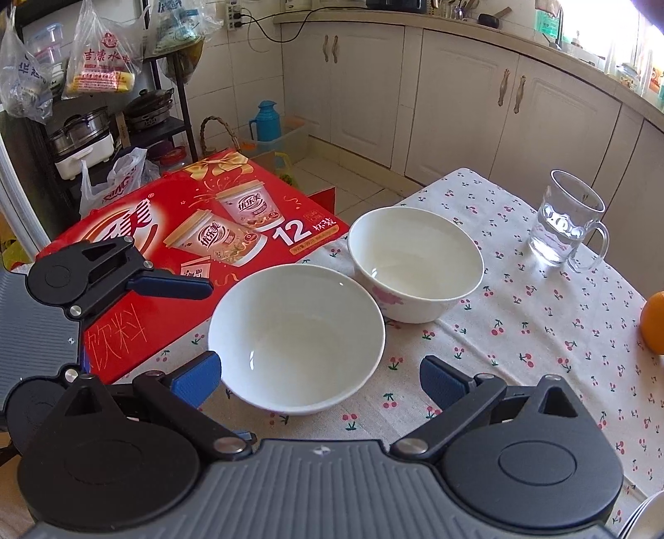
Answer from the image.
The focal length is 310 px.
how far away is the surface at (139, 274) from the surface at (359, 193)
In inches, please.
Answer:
51.8 inches.
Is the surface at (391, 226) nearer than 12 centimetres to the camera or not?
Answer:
No.
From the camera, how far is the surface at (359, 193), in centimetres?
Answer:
138.2 centimetres.
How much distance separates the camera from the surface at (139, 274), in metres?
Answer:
0.167 metres.
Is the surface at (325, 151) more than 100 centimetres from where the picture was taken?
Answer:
Yes.
